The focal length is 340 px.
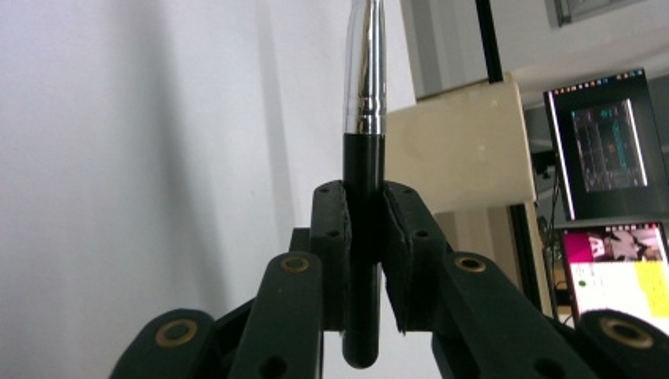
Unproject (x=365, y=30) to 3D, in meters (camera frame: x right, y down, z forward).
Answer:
(0.008, -0.040, 0.087)

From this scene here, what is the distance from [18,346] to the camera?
0.251ft

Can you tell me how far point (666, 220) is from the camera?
1319 mm

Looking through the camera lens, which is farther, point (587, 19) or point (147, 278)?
point (587, 19)

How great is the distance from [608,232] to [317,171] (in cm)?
167.1

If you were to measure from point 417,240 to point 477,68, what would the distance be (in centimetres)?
143.6

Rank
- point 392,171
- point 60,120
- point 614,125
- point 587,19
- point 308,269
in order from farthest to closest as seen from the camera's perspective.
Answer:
point 614,125 → point 587,19 → point 392,171 → point 60,120 → point 308,269

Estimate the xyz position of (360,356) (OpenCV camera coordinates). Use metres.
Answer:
(0.007, 0.046, 0.094)

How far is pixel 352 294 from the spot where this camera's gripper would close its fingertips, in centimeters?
3.0

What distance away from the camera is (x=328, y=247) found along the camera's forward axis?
0.07 meters

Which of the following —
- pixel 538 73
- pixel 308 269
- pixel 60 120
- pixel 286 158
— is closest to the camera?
pixel 308 269

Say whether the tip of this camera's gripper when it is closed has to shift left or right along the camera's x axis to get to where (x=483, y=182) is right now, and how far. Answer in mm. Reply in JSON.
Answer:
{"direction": "right", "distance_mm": 87}

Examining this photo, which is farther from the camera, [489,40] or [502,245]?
[502,245]

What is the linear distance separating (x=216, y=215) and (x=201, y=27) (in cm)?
7.6

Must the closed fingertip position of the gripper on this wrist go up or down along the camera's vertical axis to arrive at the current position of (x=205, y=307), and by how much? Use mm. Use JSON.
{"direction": "down", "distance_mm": 35}

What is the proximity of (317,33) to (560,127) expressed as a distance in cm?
165.8

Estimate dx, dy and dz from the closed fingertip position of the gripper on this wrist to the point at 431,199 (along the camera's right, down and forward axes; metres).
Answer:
(0.059, 0.001, 0.128)

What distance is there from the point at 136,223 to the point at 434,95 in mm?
1442

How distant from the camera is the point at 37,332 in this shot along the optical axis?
8.0 centimetres

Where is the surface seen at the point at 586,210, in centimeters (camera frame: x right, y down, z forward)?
(109.5, 9.4, 147.7)

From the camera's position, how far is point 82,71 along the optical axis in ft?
0.32

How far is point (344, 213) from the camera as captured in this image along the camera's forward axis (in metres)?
0.08

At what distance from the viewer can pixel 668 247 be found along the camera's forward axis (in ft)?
4.31

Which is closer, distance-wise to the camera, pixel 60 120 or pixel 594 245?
pixel 60 120

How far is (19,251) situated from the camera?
0.259 feet

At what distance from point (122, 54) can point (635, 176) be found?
1830mm

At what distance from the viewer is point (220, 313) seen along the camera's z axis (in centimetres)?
12.5
